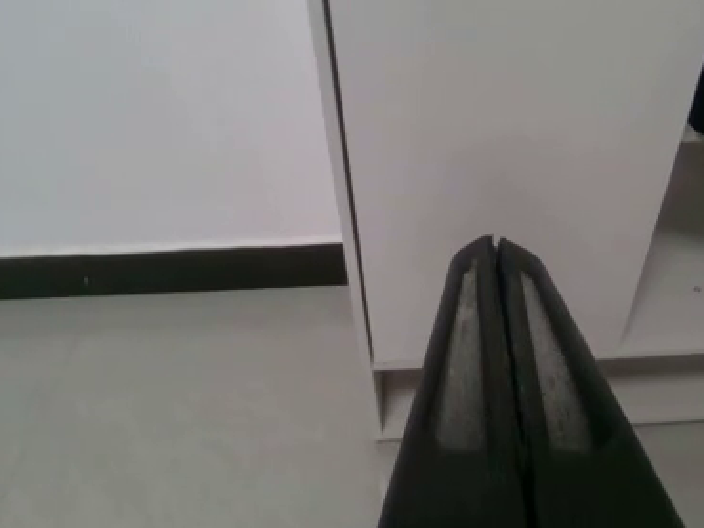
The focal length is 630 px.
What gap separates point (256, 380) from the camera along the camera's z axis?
2.350ft

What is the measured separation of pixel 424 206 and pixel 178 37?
1.092 feet

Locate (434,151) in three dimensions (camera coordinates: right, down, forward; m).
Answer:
(0.052, -0.071, 0.390)

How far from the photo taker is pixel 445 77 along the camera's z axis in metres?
0.357

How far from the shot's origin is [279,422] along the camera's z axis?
0.675m

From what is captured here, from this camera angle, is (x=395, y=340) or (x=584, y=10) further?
(x=395, y=340)

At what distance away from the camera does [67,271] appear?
810 millimetres

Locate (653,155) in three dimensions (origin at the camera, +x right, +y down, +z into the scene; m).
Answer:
(0.200, -0.073, 0.392)

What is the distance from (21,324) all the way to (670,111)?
761 millimetres

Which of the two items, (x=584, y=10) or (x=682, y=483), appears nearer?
(x=584, y=10)

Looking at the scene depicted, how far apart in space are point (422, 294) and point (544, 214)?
11.2 cm

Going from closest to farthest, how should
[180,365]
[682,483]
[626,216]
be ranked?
[626,216], [682,483], [180,365]

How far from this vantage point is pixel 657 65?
1.149ft

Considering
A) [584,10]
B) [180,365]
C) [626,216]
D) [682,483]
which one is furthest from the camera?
[180,365]

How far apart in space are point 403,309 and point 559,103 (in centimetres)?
19.8

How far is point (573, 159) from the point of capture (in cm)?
39.4

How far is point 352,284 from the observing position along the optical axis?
0.464 m

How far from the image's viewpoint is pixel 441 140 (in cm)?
38.5

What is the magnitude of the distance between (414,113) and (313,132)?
0.313 metres

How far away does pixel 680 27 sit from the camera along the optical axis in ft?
1.101

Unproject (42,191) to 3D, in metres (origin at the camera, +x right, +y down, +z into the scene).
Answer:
(-0.336, -0.079, 0.745)

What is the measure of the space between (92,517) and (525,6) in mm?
591

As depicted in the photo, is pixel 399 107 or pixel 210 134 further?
pixel 210 134
